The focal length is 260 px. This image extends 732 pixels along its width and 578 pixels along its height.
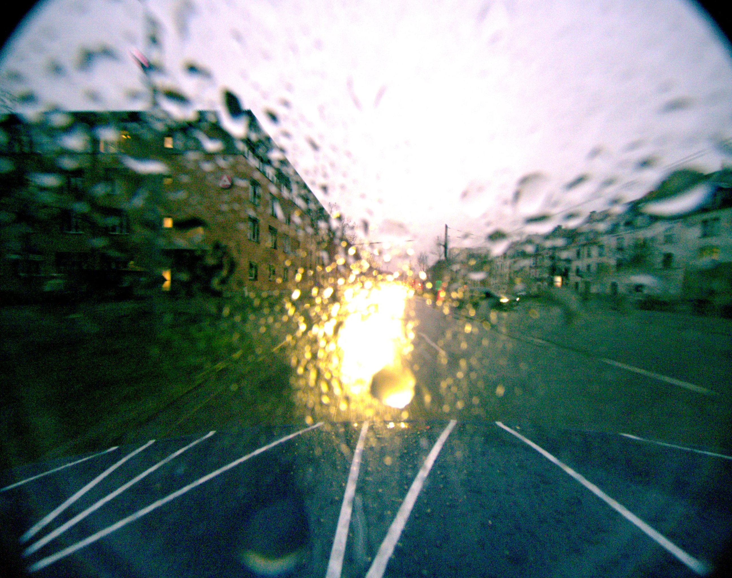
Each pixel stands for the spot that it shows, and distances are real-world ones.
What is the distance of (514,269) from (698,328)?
74.3 m

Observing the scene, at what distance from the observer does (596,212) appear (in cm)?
5555

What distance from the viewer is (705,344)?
7.25 meters

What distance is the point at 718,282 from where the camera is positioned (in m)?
29.9

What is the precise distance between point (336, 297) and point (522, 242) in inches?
2963

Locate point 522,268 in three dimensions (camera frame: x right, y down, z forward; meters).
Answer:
(43.26, -6.39, 71.60)

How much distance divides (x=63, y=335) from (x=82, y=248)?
2089cm

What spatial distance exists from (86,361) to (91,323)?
5452mm

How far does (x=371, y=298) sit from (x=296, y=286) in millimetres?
18574

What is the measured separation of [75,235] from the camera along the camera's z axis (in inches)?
806

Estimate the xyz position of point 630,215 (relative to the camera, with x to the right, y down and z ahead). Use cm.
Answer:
(4287, -1237, 4189)

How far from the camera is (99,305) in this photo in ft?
43.6

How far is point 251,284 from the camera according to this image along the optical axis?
21475mm

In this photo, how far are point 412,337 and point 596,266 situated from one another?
57.0 metres

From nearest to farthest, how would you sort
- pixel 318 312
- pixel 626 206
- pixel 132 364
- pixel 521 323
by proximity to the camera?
pixel 132 364, pixel 521 323, pixel 318 312, pixel 626 206

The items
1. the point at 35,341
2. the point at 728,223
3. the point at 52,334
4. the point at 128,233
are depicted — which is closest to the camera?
the point at 35,341

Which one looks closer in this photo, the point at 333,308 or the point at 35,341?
the point at 35,341

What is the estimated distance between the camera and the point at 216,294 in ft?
76.0

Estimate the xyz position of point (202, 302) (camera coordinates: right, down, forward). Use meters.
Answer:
(-10.23, 0.67, 15.98)

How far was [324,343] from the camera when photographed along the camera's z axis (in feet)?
23.7

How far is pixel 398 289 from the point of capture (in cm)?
4026

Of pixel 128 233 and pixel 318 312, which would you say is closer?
pixel 318 312

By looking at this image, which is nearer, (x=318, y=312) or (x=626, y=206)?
(x=318, y=312)
